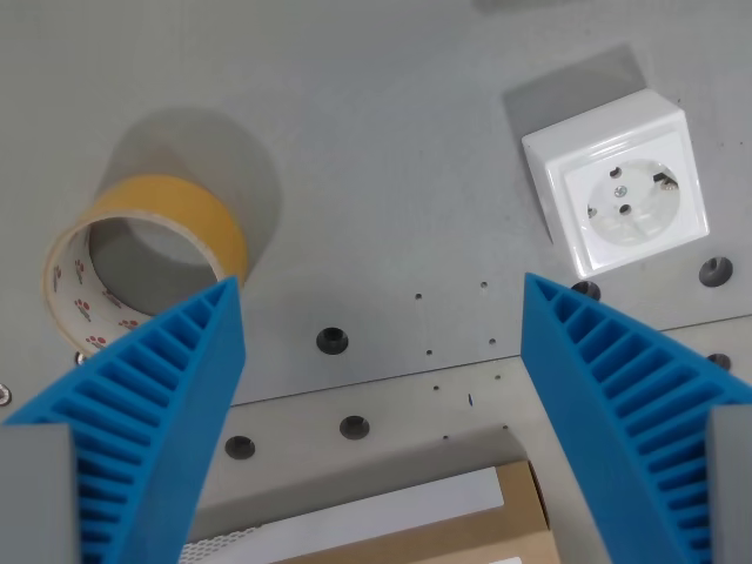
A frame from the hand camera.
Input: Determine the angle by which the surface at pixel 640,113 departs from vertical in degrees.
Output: about 0 degrees
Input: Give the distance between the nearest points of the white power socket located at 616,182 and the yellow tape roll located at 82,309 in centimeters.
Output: about 14.5 cm
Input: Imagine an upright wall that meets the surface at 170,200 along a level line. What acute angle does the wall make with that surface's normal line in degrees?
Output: about 90 degrees
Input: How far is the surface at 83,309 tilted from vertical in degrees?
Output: about 2 degrees
